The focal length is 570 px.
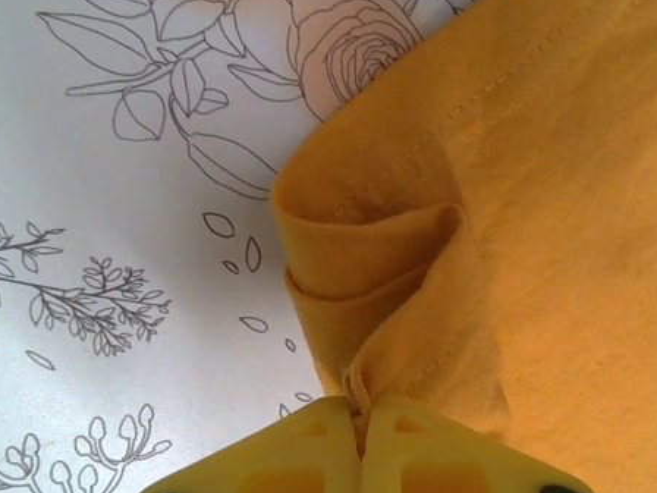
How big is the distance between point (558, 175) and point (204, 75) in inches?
3.08

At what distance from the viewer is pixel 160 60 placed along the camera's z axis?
9.7 cm

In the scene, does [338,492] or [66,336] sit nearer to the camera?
[338,492]

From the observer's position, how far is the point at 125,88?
97 mm

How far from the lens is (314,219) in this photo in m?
0.110

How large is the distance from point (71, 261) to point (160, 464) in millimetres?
45

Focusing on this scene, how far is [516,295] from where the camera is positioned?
0.131 metres

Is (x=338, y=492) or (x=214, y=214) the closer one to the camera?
(x=338, y=492)

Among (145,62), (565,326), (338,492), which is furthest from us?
(565,326)

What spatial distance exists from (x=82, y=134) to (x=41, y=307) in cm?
3.2

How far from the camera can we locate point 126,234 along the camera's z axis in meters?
0.104

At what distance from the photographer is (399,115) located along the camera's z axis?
0.109 m

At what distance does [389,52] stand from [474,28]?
0.70 inches

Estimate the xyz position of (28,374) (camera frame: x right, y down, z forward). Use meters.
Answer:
(-0.054, 0.023, 0.106)

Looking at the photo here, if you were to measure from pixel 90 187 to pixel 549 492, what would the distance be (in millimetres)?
84

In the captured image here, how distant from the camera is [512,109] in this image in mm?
116

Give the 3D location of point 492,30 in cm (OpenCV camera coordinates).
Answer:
(3.2, -4.3, 10.9)

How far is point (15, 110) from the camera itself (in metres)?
0.094

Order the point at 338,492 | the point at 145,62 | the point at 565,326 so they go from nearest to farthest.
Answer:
the point at 338,492
the point at 145,62
the point at 565,326

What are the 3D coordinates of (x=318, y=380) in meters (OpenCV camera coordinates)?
(-0.002, 0.028, 0.121)

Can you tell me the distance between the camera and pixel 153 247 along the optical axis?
0.106 metres

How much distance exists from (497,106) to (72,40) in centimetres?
8.0
